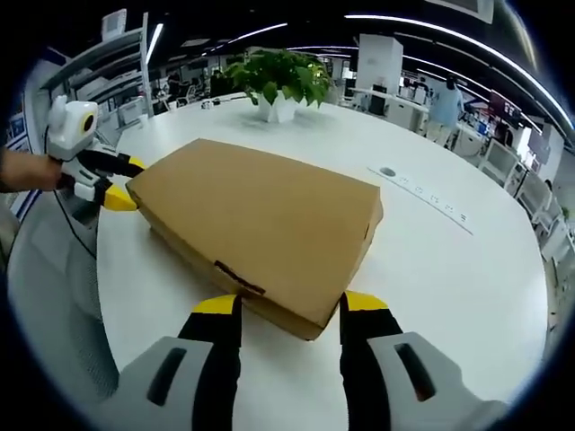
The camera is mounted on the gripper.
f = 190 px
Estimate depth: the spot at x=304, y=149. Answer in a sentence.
Seen from the camera, the spot at x=304, y=149 lies at a depth of 46.2 cm.
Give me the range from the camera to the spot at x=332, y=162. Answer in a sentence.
The z-distance from the camera to the spot at x=332, y=162 is 41.5 cm.
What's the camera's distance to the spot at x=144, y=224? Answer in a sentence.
In camera coordinates, the spot at x=144, y=224 has a depth of 26.0 cm.
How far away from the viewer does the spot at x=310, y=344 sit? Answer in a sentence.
The spot at x=310, y=344 sits 15.1 cm from the camera.
